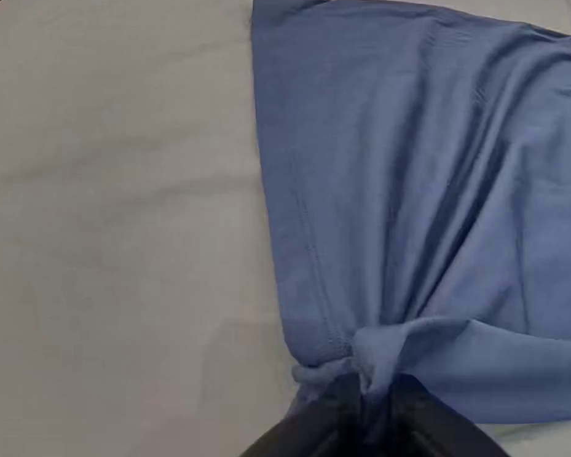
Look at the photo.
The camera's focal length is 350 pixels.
### In this picture, how far from the camera is the spot at pixel 433,254?
0.169 meters.

### Which sits in front relative to the camera, the spot at pixel 201,357 or the spot at pixel 505,128?
The spot at pixel 201,357.

### Looking from the camera, how much further away is the spot at pixel 295,83 than the spot at pixel 188,263?
0.080 meters.

